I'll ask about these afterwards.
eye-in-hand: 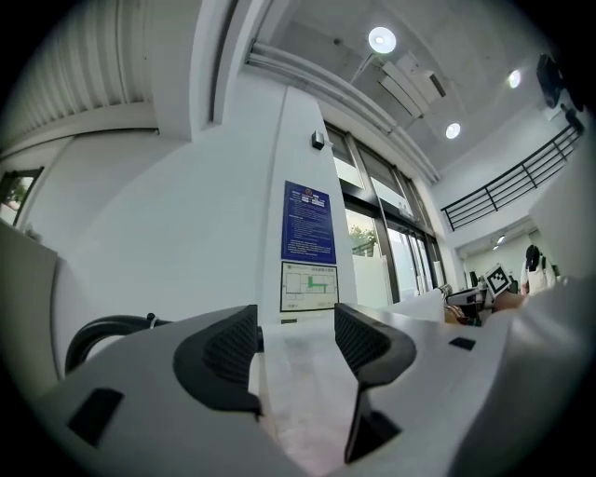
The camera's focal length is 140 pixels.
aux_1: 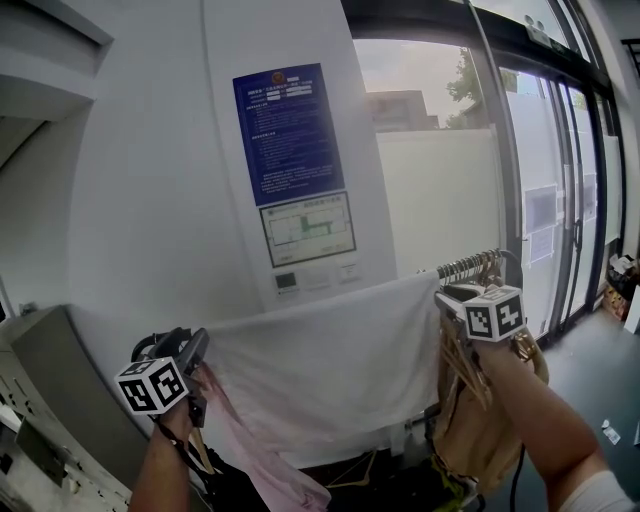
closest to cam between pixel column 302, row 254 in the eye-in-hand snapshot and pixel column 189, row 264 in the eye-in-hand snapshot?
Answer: pixel column 189, row 264 in the eye-in-hand snapshot
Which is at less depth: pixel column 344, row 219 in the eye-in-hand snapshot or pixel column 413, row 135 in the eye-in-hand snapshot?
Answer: pixel column 344, row 219 in the eye-in-hand snapshot
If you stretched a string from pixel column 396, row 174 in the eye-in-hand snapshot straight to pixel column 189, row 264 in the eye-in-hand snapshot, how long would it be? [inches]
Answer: 171.9
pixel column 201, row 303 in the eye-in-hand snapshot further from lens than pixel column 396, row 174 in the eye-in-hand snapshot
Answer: nope
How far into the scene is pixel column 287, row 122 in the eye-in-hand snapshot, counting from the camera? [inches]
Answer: 41.9
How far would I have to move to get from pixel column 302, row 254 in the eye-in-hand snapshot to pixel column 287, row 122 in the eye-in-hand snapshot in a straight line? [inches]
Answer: 47.5
